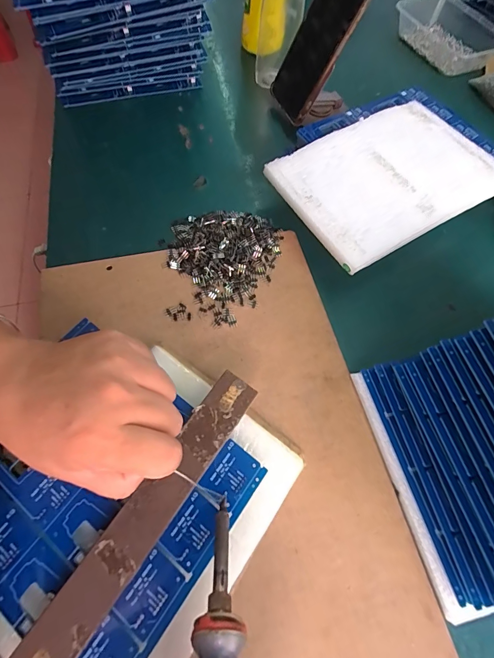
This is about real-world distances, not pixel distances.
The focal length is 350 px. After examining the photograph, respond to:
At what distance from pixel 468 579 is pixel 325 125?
43.5cm

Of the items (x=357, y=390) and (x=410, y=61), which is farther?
(x=410, y=61)

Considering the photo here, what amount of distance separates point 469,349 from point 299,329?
0.444 ft

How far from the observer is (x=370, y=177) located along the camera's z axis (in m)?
0.35

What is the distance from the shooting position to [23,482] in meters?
0.24

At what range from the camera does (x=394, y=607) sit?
0.847ft

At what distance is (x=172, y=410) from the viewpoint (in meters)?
0.21

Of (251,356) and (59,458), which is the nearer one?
(59,458)

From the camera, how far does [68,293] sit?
1.063 ft

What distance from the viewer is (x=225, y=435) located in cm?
25.3

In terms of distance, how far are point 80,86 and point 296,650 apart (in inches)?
24.49

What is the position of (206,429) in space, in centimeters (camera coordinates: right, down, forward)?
(-3.0, 7.0, 25.3)

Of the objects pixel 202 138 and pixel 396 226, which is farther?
pixel 202 138

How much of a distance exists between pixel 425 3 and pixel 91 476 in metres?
0.79

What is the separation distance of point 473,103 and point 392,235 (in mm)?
361

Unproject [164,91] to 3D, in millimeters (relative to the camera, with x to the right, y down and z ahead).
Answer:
(-120, -343, 463)

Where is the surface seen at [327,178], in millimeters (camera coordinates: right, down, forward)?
(82, -155, 346)

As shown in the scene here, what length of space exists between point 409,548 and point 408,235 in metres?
0.25

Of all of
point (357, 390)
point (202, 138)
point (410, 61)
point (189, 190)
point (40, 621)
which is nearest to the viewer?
point (40, 621)

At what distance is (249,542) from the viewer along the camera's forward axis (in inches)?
9.88

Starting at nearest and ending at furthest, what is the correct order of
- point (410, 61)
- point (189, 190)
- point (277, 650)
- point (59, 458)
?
point (59, 458)
point (277, 650)
point (189, 190)
point (410, 61)

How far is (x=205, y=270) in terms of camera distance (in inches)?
13.27

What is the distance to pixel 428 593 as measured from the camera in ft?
0.86
